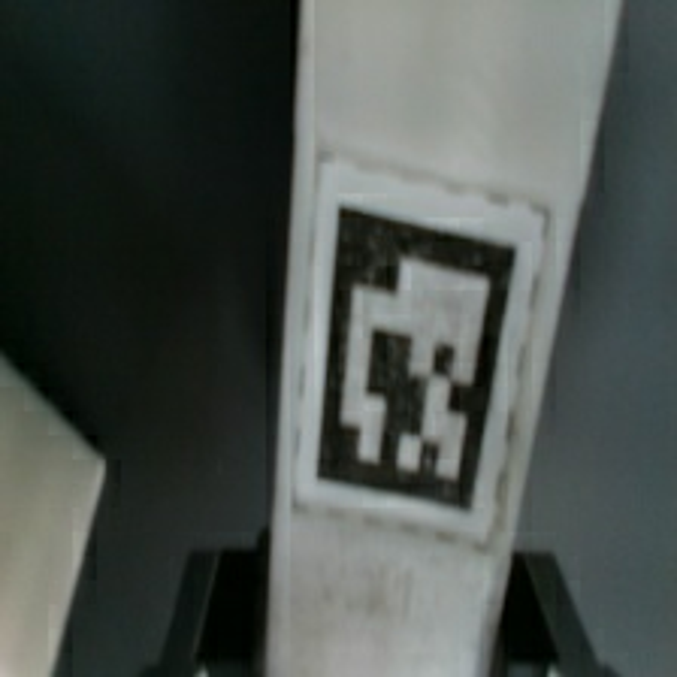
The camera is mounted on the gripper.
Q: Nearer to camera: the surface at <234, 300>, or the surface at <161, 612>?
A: The surface at <234, 300>
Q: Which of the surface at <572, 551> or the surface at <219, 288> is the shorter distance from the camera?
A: The surface at <219, 288>
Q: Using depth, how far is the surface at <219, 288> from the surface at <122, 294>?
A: ~18 millimetres
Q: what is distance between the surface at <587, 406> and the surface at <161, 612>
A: ~106 millimetres
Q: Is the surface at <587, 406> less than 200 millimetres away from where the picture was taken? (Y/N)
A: Y
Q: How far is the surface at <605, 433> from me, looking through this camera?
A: ~114 millimetres
